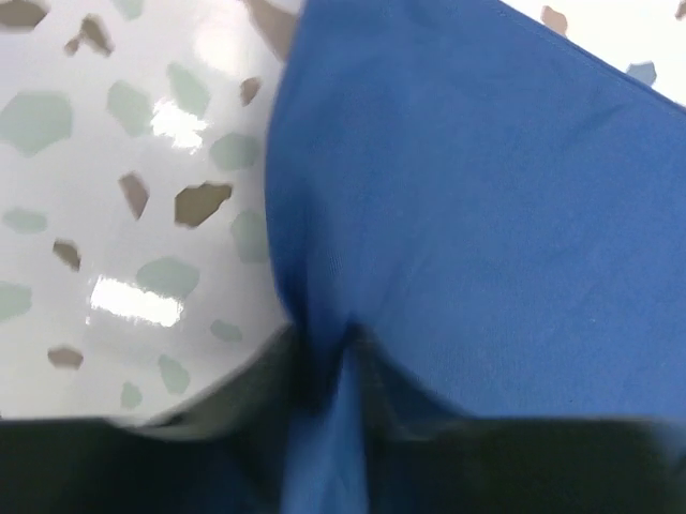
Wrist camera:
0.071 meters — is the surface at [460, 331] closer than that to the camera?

No.

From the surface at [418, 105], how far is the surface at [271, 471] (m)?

0.116 meters.

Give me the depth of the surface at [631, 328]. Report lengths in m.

0.179 meters.

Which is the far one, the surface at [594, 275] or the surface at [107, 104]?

The surface at [594, 275].

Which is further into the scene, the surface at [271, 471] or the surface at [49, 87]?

The surface at [49, 87].

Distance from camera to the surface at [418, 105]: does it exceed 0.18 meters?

No.

